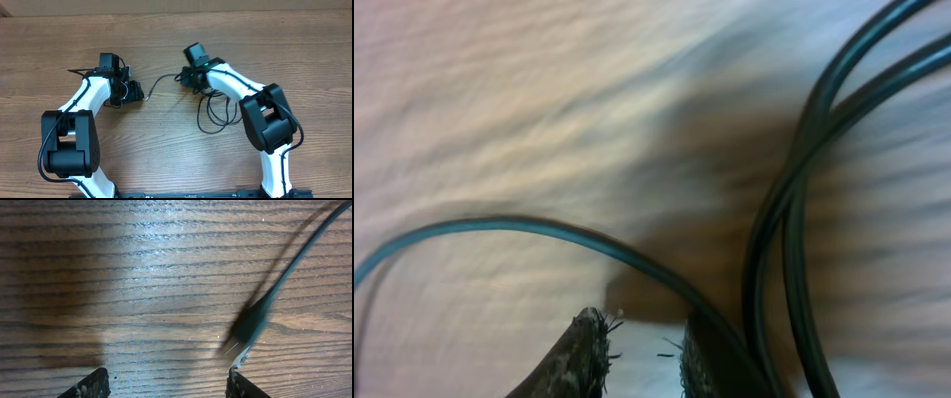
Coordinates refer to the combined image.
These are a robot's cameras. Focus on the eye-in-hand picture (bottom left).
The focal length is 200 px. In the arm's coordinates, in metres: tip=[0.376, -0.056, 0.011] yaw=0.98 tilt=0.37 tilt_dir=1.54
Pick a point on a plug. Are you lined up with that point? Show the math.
Plug: at (254, 320)
Going straight down, the gripper lands at: (157, 359)
Offset right in the image ~ 0.064 m
Offset up in the image ~ 0.018 m
Image right, in the arm's axes = (cos(yaw), sin(yaw)) = (cos(0.98), sin(0.98)) = (0.557, 0.830)
Image up, in the arm's axes = (-sin(yaw), cos(yaw)) = (-0.830, 0.557)
Move = offset right * image right + offset up * image up = 0.064 * (0.557, 0.830) + 0.018 * (-0.830, 0.557) = (0.021, 0.063) m
New position = tip + move = (0.376, -0.056) + (0.021, 0.063) = (0.397, 0.007) m
Distance to move = sqrt(0.021**2 + 0.063**2) = 0.066 m
Lined up (within 0.02 m)? 0.066 >= 0.02, so no
